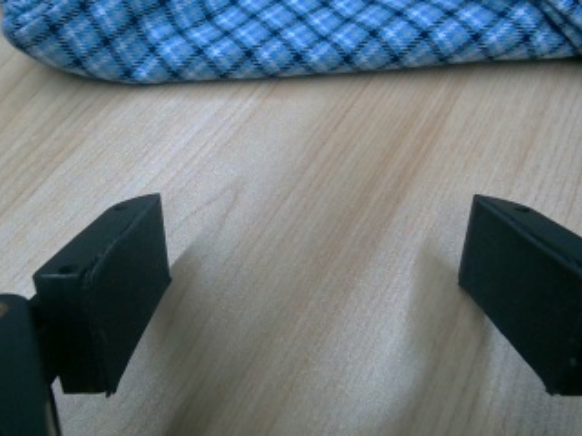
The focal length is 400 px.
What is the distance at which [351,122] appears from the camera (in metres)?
0.133

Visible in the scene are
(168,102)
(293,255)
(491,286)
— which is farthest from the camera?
(168,102)

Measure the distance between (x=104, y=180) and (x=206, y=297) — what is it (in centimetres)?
4.9

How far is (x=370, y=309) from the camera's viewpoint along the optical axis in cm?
10.5

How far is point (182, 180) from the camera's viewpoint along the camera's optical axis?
0.396 ft

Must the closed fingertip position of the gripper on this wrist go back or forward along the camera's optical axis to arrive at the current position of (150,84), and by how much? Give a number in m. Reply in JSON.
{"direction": "forward", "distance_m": 0.026}

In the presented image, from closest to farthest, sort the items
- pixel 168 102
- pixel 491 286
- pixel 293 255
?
1. pixel 491 286
2. pixel 293 255
3. pixel 168 102

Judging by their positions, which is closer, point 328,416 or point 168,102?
point 328,416

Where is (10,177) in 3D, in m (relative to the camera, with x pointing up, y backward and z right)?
(0.013, -0.118, -0.086)

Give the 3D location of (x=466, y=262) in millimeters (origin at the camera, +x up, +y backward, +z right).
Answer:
(-11, -95, 42)

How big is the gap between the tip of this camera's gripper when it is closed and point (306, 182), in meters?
0.021

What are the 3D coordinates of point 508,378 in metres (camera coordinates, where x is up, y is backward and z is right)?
(-0.040, -0.100, 0.054)

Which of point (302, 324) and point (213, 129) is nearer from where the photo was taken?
point (302, 324)

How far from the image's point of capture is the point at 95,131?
5.00 inches

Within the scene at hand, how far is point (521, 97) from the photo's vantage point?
0.141 metres

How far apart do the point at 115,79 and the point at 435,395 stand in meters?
0.140

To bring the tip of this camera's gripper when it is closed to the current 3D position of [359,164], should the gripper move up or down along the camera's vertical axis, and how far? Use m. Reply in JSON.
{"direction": "up", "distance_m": 0.025}

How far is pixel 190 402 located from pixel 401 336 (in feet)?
0.183

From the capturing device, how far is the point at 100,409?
0.094 metres

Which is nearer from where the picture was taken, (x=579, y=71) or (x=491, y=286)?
(x=491, y=286)

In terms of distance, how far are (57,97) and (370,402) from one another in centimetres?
13.7

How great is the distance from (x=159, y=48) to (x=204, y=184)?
0.182 ft

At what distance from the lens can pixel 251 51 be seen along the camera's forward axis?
13.8 centimetres

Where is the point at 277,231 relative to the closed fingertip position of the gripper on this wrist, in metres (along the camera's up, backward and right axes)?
(0.004, 0.000, -0.011)

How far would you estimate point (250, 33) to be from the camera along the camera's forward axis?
0.142m

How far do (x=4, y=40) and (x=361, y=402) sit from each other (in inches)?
6.90

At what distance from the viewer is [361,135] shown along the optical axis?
0.131 metres
